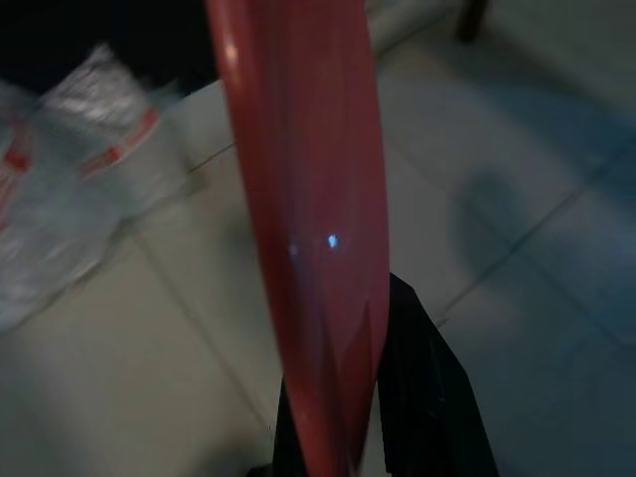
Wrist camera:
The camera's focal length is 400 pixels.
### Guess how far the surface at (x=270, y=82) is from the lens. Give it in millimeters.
Looks like 69 mm.

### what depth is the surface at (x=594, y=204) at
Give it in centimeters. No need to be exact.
About 81 cm.

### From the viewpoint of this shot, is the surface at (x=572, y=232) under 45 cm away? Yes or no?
No

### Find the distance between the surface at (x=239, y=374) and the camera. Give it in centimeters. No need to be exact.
Roughly 68 cm.

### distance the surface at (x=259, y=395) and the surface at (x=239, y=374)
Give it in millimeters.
Looks like 49 mm.

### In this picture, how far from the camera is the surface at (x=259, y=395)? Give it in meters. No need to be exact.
That's 0.66 m.

